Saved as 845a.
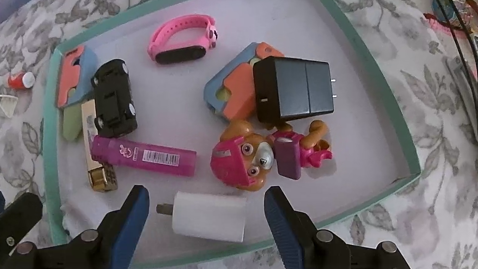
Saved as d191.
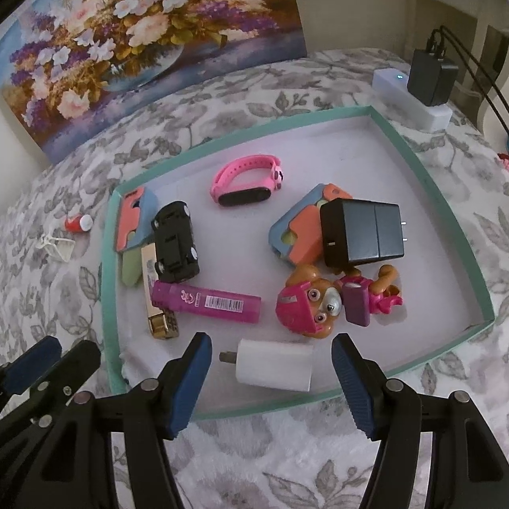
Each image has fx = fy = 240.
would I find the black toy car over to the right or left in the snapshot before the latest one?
left
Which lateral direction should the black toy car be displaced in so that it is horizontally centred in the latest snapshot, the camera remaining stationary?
right
